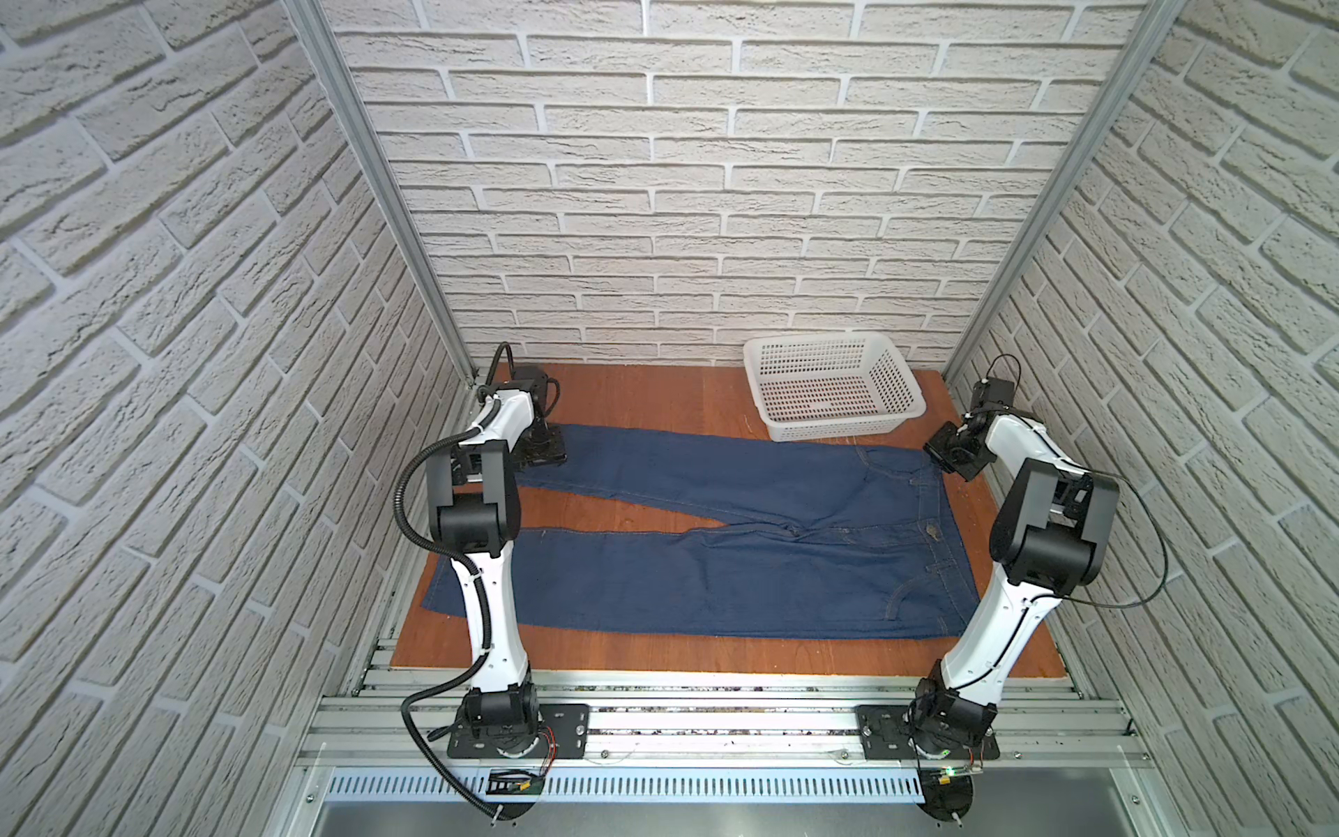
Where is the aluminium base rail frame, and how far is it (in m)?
(870, 720), 0.765 m
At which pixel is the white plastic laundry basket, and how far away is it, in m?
(853, 384), 1.229 m
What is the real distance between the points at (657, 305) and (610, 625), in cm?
67.6
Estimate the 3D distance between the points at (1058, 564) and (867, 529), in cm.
41.8
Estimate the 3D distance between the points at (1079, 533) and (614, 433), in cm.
82.8
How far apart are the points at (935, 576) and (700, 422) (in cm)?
55.9
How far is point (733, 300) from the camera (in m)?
1.136
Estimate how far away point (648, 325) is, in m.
1.181
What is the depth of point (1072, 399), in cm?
89.2
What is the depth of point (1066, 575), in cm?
55.6
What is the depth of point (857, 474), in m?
1.058
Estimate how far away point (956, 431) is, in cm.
94.3
